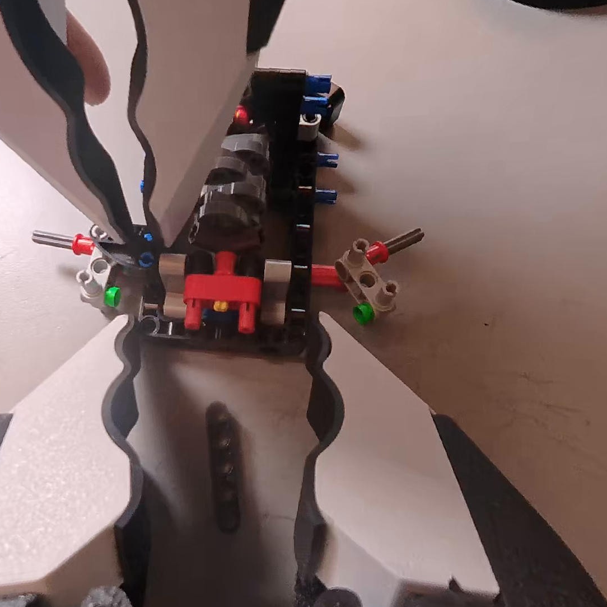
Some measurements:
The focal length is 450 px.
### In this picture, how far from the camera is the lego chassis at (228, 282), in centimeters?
13.5

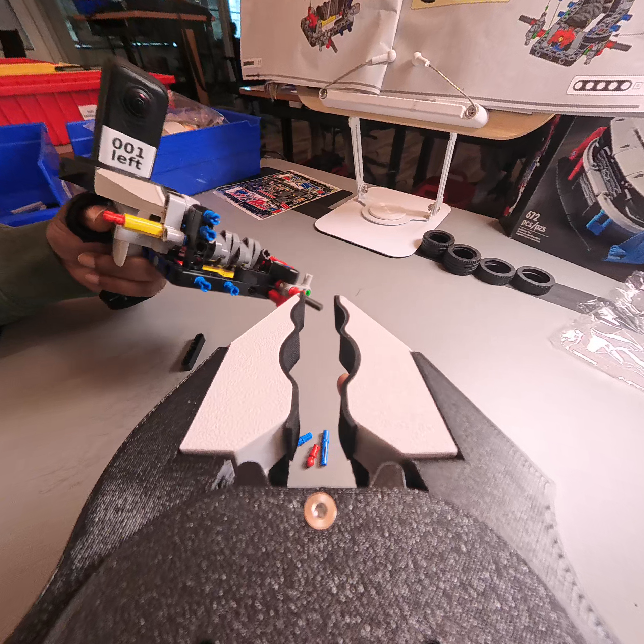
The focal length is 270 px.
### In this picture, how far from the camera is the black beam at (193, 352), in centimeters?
25.3

